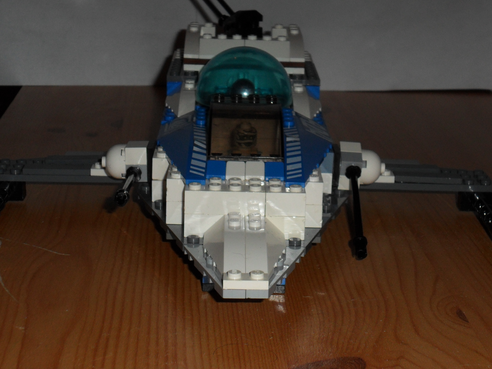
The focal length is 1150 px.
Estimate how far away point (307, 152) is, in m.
0.50
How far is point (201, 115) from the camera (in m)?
0.54
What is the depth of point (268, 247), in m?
0.43
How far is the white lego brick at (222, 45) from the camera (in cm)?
61.1
